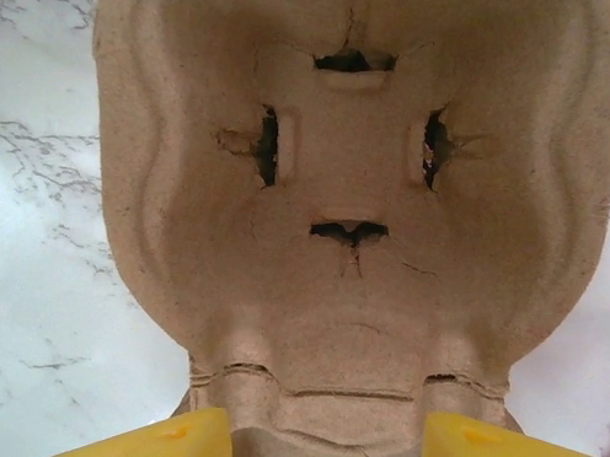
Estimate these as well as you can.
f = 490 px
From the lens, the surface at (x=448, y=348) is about 10.5 centimetres away.
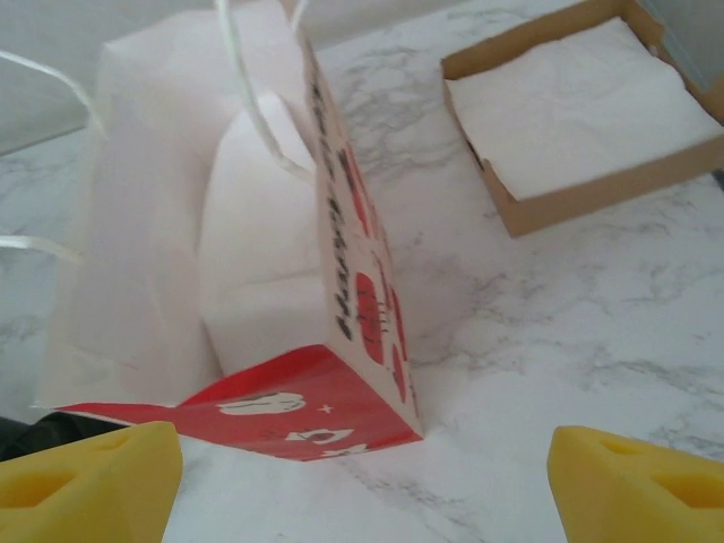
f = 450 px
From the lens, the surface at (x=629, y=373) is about 34.6 centimetres away.
